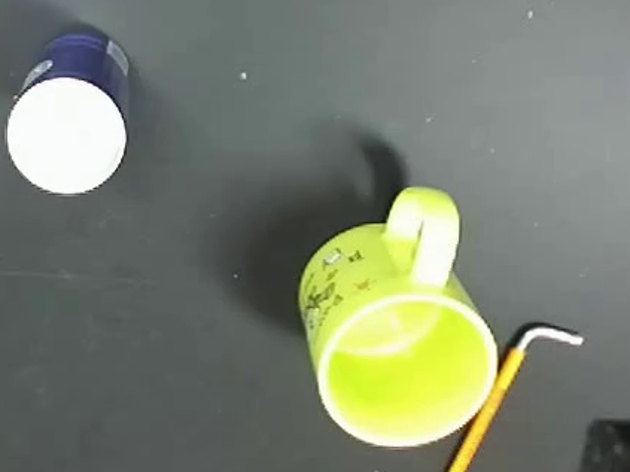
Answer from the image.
Checking: how far is the surface at 349,14 from my camera right now? approximately 586 millimetres
So how far away from us is the surface at 364,67 in this picture? approximately 597 millimetres
How far from the camera would you say the surface at 554,267 is? approximately 657 millimetres
What is the true 3D distance from the surface at 285,9 to the surface at 364,67? approximately 52 millimetres
For this image, determine the depth of the surface at 197,76. approximately 586 millimetres
From the camera, how far is the surface at 285,9? approximately 579 millimetres
How distant is the surface at 349,14 from the surface at 626,61? approximately 145 millimetres
At what distance from the camera does the surface at 626,61 appear? approximately 617 millimetres
